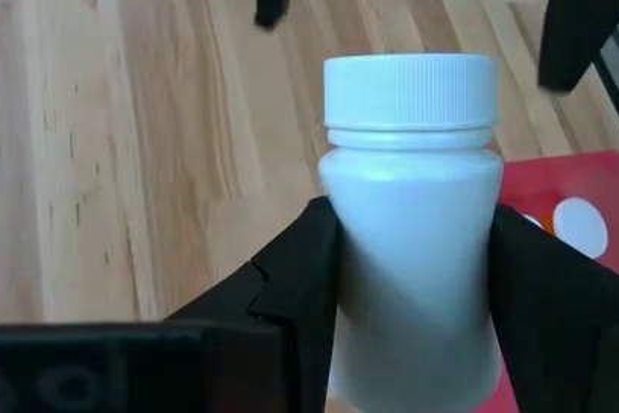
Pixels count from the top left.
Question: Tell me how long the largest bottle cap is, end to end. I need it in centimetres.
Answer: 3.3 centimeters.

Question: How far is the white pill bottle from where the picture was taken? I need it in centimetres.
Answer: 8.8 centimeters.

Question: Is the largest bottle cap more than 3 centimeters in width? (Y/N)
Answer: N.

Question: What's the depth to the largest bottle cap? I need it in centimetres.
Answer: 8.9 centimeters.

